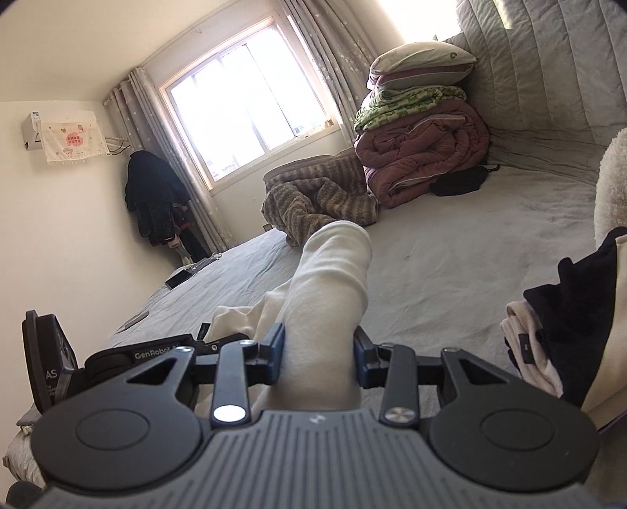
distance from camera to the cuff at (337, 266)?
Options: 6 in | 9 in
6 in
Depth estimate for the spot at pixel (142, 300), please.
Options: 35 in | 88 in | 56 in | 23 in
88 in
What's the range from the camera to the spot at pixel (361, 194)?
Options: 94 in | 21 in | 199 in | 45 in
45 in
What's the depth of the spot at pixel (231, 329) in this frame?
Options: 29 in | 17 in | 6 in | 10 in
10 in
